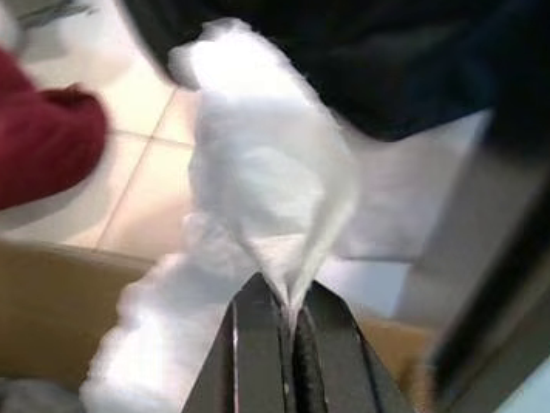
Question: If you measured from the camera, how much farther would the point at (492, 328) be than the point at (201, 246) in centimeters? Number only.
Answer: 23.3

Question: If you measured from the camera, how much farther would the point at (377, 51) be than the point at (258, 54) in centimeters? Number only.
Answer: 38.6

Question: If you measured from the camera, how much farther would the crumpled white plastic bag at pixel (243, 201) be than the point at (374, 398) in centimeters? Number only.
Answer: 2.5

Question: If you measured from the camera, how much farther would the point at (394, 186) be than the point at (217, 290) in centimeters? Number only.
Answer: 52.6

